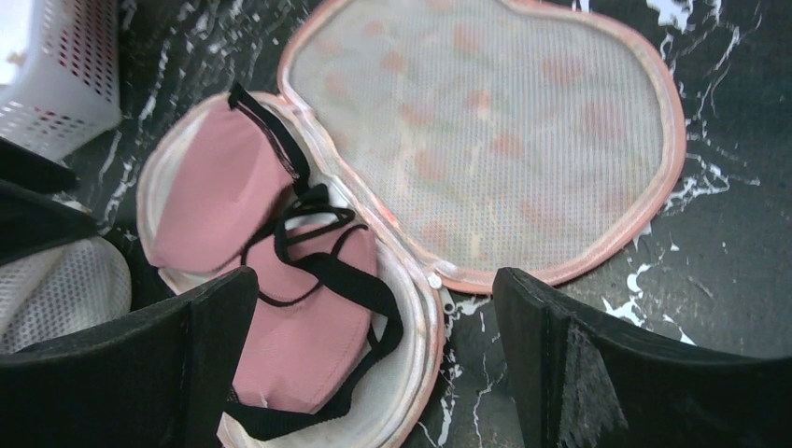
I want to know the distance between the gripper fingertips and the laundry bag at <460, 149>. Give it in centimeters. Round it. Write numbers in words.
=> Sixteen centimetres
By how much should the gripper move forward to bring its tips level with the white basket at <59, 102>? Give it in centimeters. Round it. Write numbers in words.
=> Twenty-six centimetres
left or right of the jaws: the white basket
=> Left
